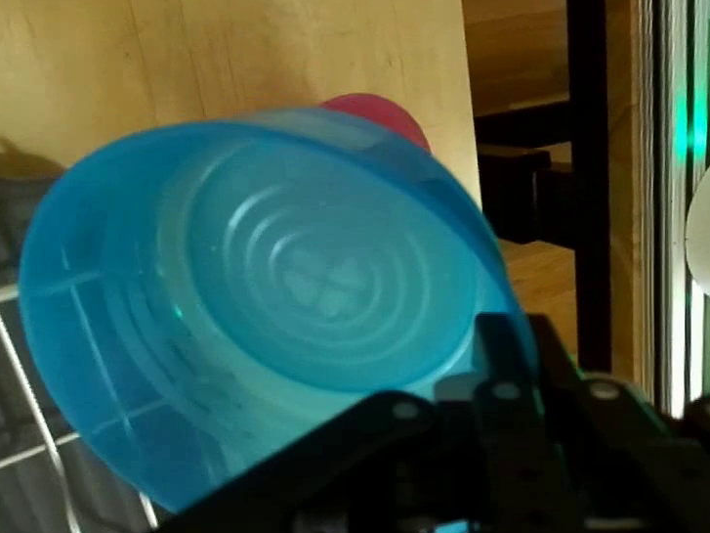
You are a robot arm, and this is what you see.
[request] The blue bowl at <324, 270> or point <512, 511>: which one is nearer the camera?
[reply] Point <512, 511>
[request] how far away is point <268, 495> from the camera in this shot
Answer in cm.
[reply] 9.8 cm
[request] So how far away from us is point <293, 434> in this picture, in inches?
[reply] 8.2 in
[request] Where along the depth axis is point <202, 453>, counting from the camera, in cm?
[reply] 20.4 cm
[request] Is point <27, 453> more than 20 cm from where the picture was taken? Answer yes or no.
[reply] Yes
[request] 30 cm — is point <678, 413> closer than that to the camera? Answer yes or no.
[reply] No
